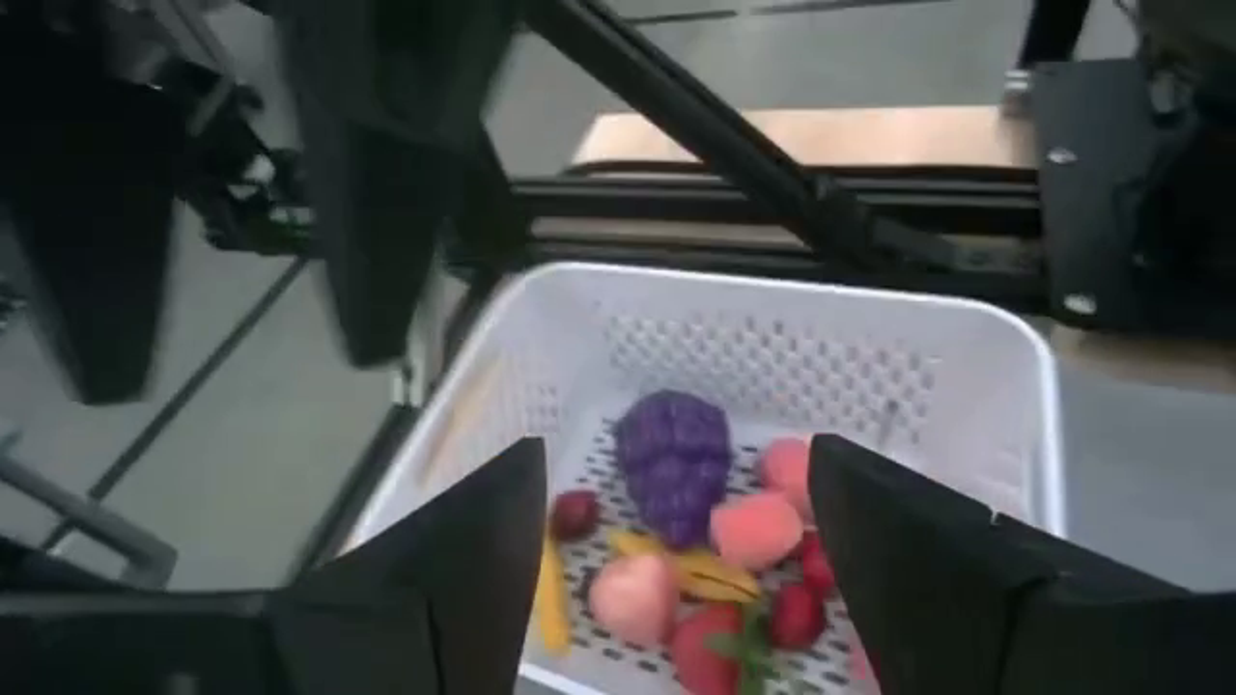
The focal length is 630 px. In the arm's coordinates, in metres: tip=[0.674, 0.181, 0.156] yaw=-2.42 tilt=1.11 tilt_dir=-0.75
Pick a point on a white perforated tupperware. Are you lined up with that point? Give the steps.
White perforated tupperware: at (773, 358)
Going straight down, the gripper lands at: (729, 671)
Error right in the image ≈ 0.032 m
Error up in the image ≈ 0.113 m
Image right, in the arm's axes = (cos(yaw), sin(yaw)) = (cos(-2.42), sin(-2.42)) = (-0.751, -0.661)
Image up, in the arm's axes = (-sin(yaw), cos(yaw)) = (0.661, -0.751)
Move = error right × image right + error up × image up = 0.032 × (-0.751, -0.661) + 0.113 × (0.661, -0.751) = (0.051, -0.106) m
Goal = tip + move = (0.674, 0.181) + (0.051, -0.106) = (0.725, 0.075) m
Distance to move = √(0.051² + (-0.106)²) = 0.118 m
Lined up (within 0.02 m)? 0.118 ≥ 0.02, so no
